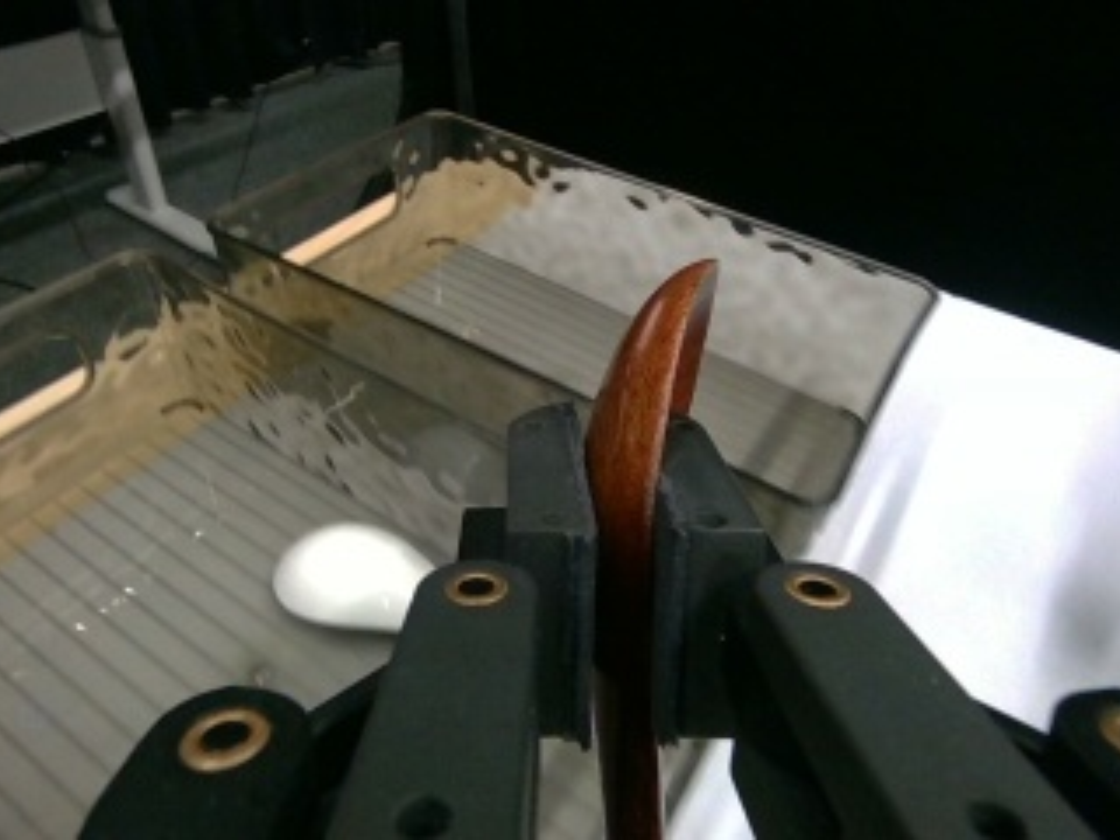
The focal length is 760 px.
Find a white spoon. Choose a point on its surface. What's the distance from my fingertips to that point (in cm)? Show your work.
Where the fingertips would meet: pixel (596, 471), depth ≈ 11.4 cm
White spoon: pixel (348, 572), depth ≈ 25.7 cm
Forward = object depth − fingertip depth = 25.7 − 11.4 = 14.3 cm
Right of the fingertips ≈ -7.2 cm
Down from the fingertips ≈ 4.4 cm
Total distance = √(forward² + right² + down²) = √(14.3² + (-7.2)² + 4.4²) = 16.6 cm
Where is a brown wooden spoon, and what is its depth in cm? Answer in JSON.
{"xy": [649, 390], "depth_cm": 9.4}
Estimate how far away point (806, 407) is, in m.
0.360
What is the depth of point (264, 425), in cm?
31.2
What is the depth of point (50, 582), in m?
0.264
